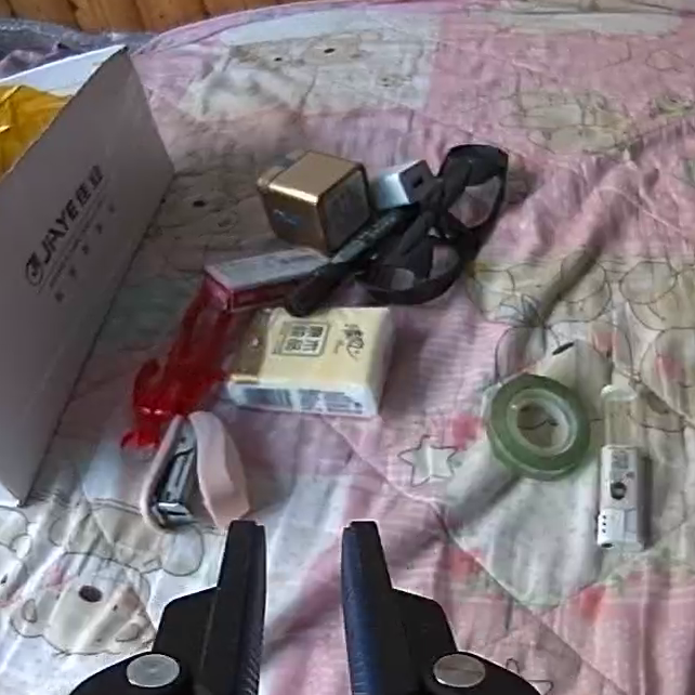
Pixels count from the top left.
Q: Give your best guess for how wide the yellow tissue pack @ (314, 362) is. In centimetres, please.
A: 5.0cm
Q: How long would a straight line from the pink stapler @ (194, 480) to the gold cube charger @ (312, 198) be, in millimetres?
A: 178mm
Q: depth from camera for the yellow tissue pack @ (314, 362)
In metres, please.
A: 0.325m
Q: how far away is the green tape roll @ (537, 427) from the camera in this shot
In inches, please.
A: 11.7in
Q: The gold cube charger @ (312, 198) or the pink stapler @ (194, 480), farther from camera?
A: the gold cube charger
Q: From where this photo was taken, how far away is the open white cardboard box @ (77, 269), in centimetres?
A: 39.2cm
